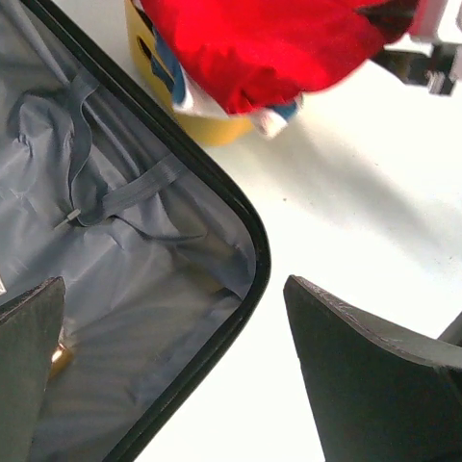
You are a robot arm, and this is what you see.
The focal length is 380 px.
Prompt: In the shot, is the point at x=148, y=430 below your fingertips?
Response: yes

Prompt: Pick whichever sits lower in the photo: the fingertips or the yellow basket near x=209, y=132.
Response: the fingertips

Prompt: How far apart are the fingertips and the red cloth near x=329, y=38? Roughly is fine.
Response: approx. 284 millimeters

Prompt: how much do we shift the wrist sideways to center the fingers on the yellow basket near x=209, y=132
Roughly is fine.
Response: right by 40 millimeters

